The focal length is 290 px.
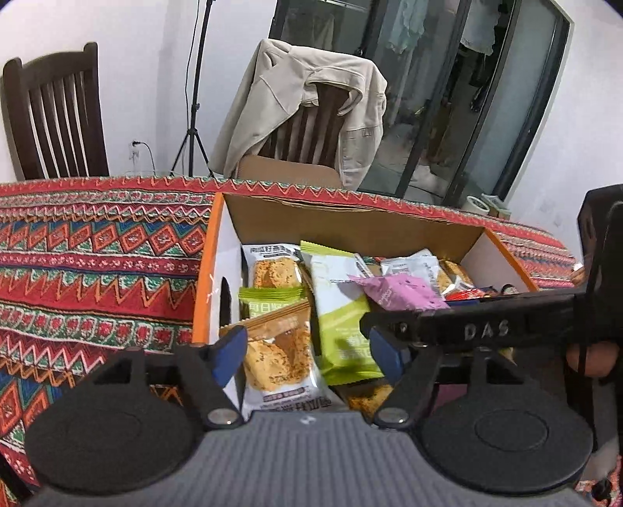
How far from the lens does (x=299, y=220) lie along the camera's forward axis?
0.916ft

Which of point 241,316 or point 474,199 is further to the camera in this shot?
point 474,199

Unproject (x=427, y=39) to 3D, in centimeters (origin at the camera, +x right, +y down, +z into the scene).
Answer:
(91.3, -169.7, 162.4)

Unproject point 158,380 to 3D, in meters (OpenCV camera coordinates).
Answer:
(-0.050, 0.040, 0.081)

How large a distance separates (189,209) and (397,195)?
6.693ft

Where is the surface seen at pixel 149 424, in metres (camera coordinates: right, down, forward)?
(-0.035, 0.036, 0.050)

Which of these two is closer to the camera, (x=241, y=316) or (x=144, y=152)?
(x=241, y=316)

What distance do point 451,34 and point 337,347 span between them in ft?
7.05

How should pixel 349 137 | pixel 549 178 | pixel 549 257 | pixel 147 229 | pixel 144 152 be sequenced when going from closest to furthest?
pixel 147 229, pixel 549 257, pixel 349 137, pixel 144 152, pixel 549 178

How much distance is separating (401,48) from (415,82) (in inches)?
11.76

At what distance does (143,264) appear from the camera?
25.1 centimetres

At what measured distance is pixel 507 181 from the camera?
2.13 meters

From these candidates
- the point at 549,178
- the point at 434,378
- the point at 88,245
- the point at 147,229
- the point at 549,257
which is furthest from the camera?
the point at 549,178

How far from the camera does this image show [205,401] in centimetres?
6.5

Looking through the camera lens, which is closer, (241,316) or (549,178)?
(241,316)

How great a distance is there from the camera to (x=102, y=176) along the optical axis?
2.420 feet

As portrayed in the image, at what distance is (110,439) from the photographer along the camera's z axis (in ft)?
0.14

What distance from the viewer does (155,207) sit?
322mm

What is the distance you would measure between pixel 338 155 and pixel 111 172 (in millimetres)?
915

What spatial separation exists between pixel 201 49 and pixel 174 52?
29.8 centimetres

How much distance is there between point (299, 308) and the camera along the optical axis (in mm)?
196

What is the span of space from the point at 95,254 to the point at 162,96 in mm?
1505

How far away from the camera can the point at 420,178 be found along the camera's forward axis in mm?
2495
